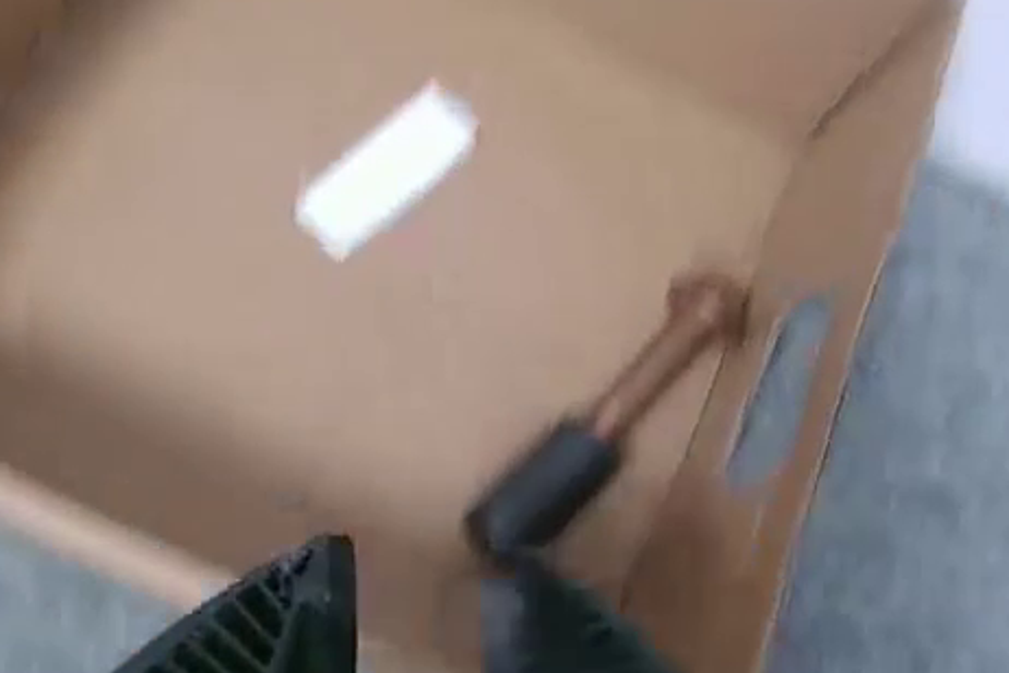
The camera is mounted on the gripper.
Relative to the white label seen at 363,191, is the box seen at 14,263 on the left or the right in the image? left
Is the white label seen at 363,191 under 9 mm wide? nope
The location of the copper bolt seen at 704,300: how do I move the white label seen at 363,191 there, using the camera's left/right, up/down and forward/back? No need to be exact. right 81 mm, down 28 mm, back 11 mm
